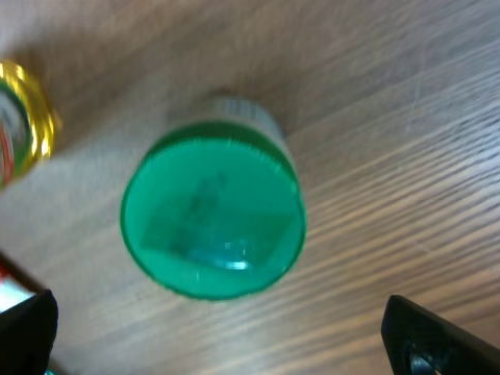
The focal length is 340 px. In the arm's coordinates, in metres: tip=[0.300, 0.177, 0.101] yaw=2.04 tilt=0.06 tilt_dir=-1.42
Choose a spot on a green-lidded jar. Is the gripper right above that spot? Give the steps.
Green-lidded jar: pixel (215, 215)
Where the gripper would land: (223, 254)
Error right in the image ≈ -0.003 m
Error up in the image ≈ 0.015 m
Image right, in the arm's axes = (cos(yaw), sin(yaw)) = (cos(2.04), sin(2.04)) = (-0.452, 0.892)
Image up, in the arm's axes = (-sin(yaw), cos(yaw)) = (-0.892, -0.452)
Move = error right * image right + error up * image up = -0.003 * (-0.452, 0.892) + 0.015 * (-0.892, -0.452) = (-0.012, -0.009) m
New position = tip + move = (0.300, 0.177) + (-0.012, -0.009) = (0.288, 0.168) m
Distance to move = sqrt((-0.012)^2 + (-0.009)^2) = 0.015 m
Lined up (within 0.02 m)? 0.015 < 0.02, so yes
